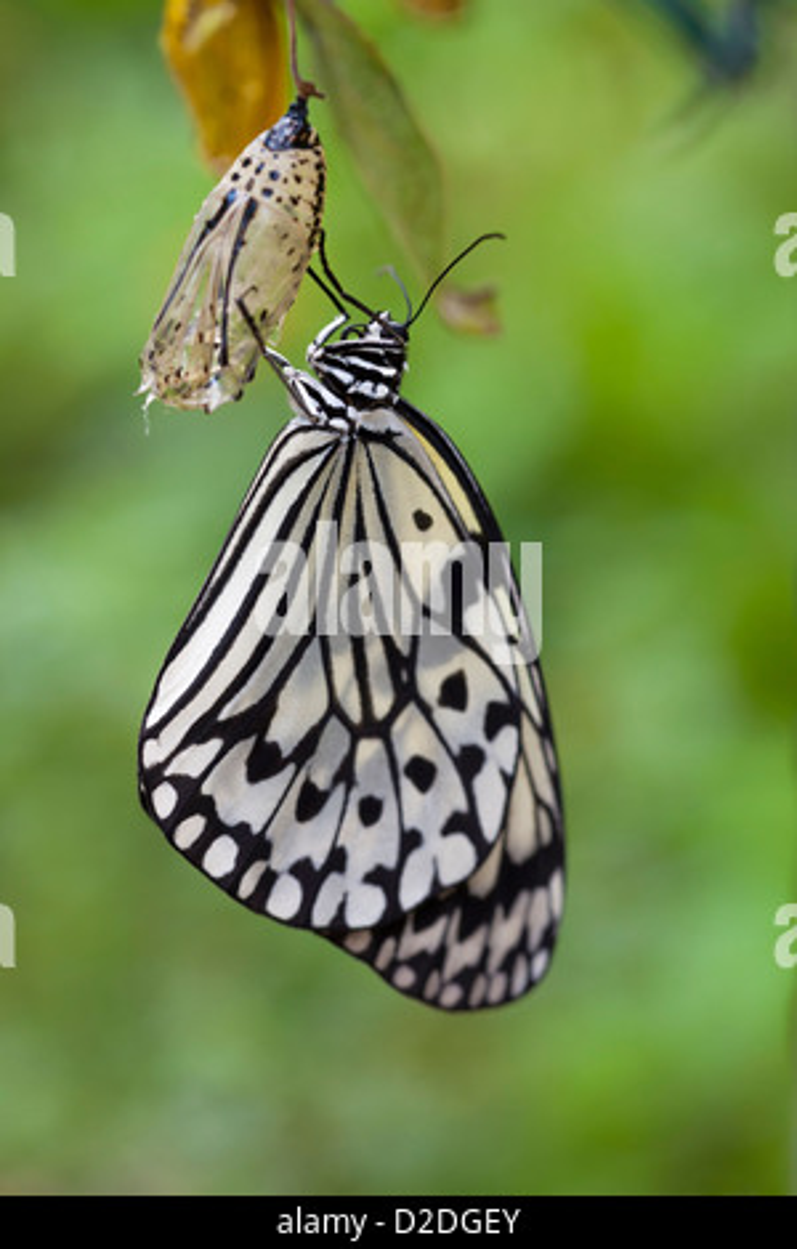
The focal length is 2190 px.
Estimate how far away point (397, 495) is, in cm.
22.6
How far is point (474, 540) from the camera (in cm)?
22.9
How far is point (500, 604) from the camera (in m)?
0.231
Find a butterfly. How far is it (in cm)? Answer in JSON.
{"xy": [367, 697], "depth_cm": 22.9}
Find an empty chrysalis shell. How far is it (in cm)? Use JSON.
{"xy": [237, 269], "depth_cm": 18.7}
